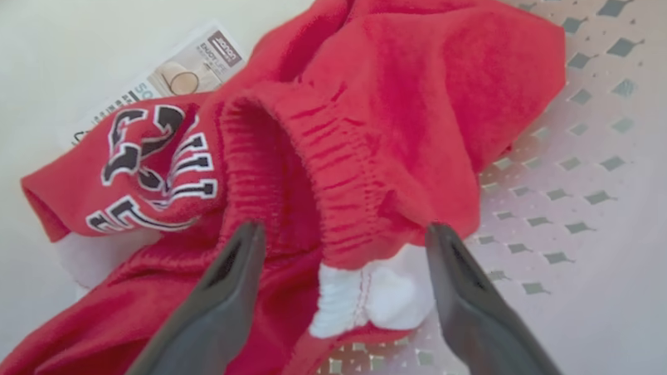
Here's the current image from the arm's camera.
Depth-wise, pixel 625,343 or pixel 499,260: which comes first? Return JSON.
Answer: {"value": "pixel 625,343"}
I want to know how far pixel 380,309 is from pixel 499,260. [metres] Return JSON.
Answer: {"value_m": 0.050}
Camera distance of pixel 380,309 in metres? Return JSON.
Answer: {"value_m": 0.116}
